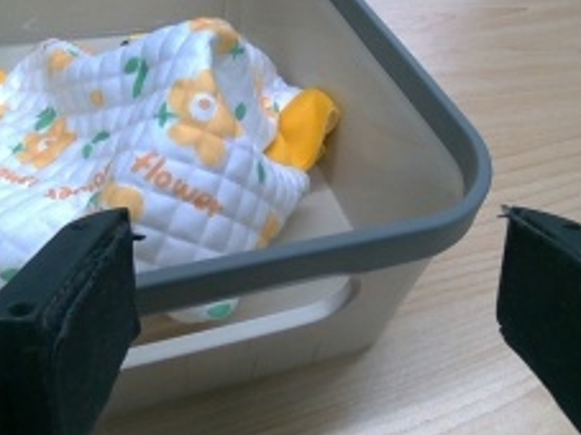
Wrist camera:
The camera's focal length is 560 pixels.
The picture puts the grey plastic basket seen at (x=433, y=147) at a depth of 7.9 in.
Measured from the camera, the spot at pixel (x=390, y=208) is 9.1 in away.
From the viewpoint of this photo, the spot at pixel (x=6, y=93) is 10.4 in away.
